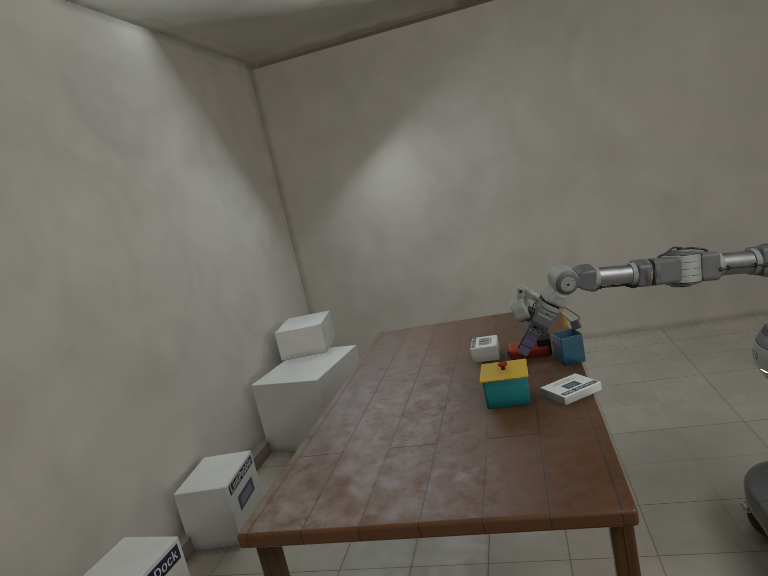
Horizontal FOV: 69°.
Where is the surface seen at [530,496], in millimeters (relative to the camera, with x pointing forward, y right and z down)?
(1230, 322, 458)

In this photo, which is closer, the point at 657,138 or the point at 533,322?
the point at 533,322

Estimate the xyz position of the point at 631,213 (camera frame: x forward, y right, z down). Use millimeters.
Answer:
(3973, 1756, -529)

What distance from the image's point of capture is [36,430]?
200.4 centimetres

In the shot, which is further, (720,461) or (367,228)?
(367,228)

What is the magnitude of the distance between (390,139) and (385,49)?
632mm

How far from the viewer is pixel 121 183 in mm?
2664

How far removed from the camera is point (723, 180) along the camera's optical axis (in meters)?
3.808

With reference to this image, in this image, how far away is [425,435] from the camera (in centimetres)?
162.2

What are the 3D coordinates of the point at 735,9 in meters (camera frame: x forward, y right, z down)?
(3.572, 2.242, -1.776)

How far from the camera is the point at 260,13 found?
323.0cm

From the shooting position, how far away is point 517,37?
386.4 cm

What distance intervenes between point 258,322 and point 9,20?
2.122 meters

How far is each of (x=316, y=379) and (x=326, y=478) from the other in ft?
5.775

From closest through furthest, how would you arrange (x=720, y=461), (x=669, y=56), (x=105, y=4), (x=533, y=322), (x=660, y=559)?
(x=533, y=322) → (x=660, y=559) → (x=720, y=461) → (x=105, y=4) → (x=669, y=56)

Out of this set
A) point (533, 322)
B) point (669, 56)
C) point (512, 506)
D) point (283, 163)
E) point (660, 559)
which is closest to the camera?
point (512, 506)

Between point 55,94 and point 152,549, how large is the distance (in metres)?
1.869

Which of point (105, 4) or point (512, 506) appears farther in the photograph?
point (105, 4)

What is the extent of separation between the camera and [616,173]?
3934 mm

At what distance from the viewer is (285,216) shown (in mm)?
4504

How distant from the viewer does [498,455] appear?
1.427m

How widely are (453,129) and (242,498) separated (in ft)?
9.329

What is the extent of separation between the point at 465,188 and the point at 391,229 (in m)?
0.645
